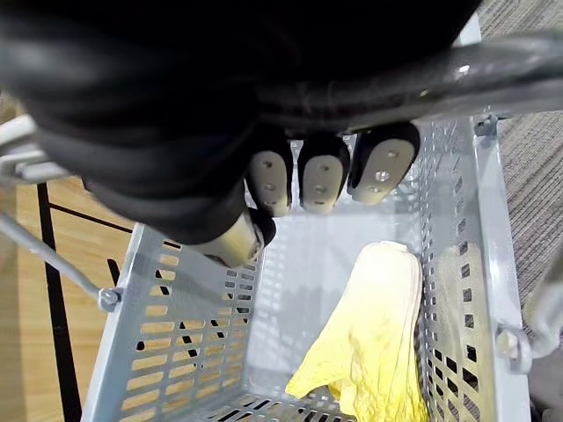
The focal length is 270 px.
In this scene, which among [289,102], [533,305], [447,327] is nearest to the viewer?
[289,102]

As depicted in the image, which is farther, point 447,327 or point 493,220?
point 447,327

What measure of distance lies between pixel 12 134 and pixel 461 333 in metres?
0.198

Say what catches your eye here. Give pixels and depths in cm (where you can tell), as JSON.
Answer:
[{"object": "yellow leafy vegetable", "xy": [375, 334]}, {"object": "grey perforated basket", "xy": [167, 352], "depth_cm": 22.4}]

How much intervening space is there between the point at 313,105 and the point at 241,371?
33.8 cm

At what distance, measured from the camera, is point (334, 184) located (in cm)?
8.9

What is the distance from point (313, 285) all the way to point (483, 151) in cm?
24.1

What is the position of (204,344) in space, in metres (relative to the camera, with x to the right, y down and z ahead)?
(-0.070, 0.124, 0.267)

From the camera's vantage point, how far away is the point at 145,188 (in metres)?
0.058

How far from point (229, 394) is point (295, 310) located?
0.383 ft

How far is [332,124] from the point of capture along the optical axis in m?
0.066

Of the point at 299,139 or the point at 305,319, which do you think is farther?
the point at 305,319

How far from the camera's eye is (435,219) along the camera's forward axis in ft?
0.664

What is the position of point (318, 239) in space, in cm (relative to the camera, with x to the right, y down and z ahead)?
(5.8, 2.4, 34.7)

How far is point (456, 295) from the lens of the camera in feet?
0.469

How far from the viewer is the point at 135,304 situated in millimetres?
195

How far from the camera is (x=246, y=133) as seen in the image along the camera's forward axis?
0.063m

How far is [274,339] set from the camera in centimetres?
33.0
